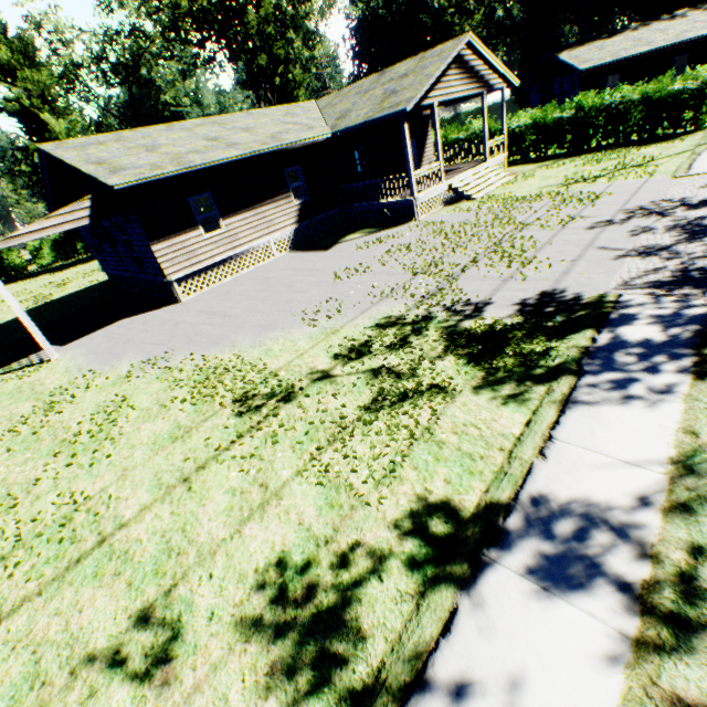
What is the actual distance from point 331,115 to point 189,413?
18059mm

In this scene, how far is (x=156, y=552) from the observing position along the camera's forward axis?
4500 millimetres

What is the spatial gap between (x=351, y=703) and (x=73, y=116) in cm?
4737

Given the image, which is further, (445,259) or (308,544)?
(445,259)

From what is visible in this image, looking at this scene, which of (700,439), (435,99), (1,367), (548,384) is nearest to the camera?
(700,439)

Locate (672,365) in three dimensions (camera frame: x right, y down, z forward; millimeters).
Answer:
(4476, 163, 4965)

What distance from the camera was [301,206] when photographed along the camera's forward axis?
699 inches

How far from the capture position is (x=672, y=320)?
228 inches

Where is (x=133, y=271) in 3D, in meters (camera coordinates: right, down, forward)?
(-10.40, -3.89, 16.69)

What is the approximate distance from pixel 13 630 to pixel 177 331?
340 inches

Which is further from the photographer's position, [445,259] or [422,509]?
[445,259]

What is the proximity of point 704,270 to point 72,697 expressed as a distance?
37.1 feet

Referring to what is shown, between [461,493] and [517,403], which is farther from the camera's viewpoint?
[517,403]

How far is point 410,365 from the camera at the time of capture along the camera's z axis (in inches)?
262

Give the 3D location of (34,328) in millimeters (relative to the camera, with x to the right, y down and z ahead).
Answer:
(-10438, -814, 11578)

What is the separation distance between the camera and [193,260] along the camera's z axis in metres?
14.5

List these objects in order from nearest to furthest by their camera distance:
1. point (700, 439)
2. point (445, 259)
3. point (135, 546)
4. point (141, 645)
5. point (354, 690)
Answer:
point (354, 690), point (141, 645), point (700, 439), point (135, 546), point (445, 259)

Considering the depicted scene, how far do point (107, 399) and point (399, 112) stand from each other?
47.3 ft

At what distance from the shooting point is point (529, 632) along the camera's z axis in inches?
113

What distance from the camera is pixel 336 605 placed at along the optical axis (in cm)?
347

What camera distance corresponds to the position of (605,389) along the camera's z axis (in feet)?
16.0

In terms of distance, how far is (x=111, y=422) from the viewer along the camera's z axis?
7.53m

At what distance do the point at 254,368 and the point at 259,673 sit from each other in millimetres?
5655
